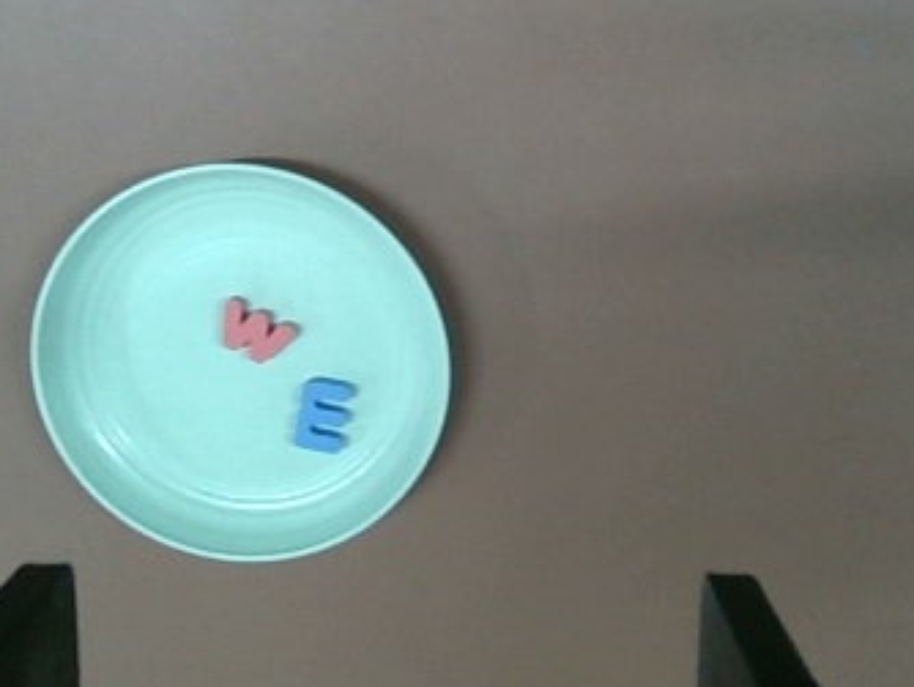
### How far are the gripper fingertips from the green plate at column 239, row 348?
About 0.368m from the green plate.

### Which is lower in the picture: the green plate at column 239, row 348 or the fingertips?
In the picture, the fingertips appear lower than the green plate at column 239, row 348.

